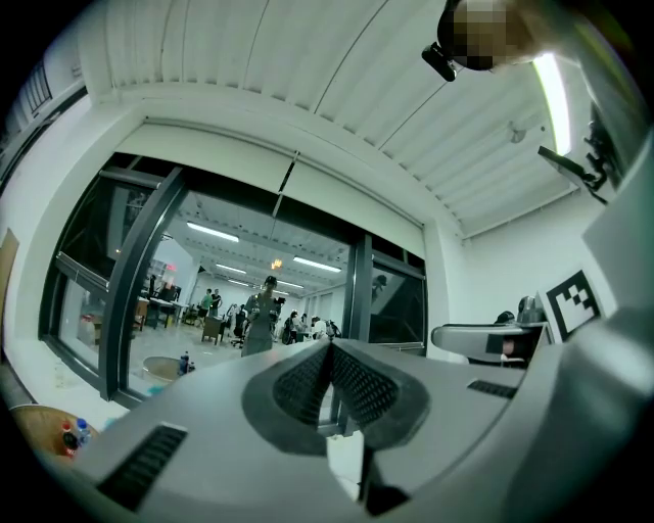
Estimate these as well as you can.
Camera-to-spot at pixel (347, 184) range?
Answer:
1.38 m
Distance from camera to the spot at pixel (327, 202): does it exceed 0.63 m?
Answer:
yes
How far off is the spot at pixel (421, 227) from whoever took this picture?
Answer:
1.79 m
Please estimate how far the spot at pixel (347, 184) lies from the spot at pixel (427, 231).
Answer:
1.18 m
depth from camera for the spot at pixel (427, 231)
Answer:
1.73 m
